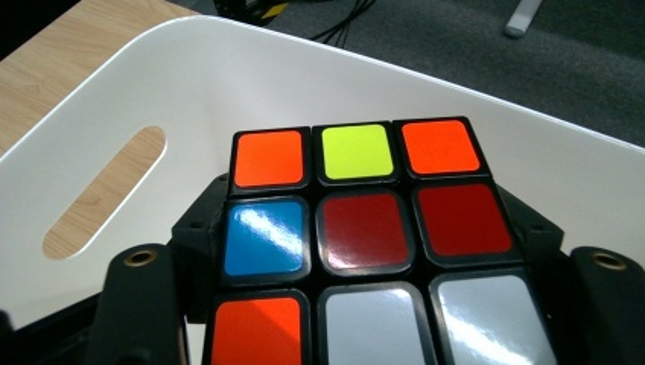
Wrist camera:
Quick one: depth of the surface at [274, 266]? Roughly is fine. It's about 7 centimetres away.
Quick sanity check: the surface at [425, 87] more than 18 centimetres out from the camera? No
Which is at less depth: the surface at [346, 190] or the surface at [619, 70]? The surface at [346, 190], it seems.
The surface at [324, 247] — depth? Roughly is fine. About 7 centimetres.
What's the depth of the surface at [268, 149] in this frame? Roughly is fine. Close to 9 centimetres.
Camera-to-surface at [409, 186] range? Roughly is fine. It's roughly 8 centimetres from the lens.
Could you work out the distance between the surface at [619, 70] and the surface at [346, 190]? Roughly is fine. approx 147 centimetres
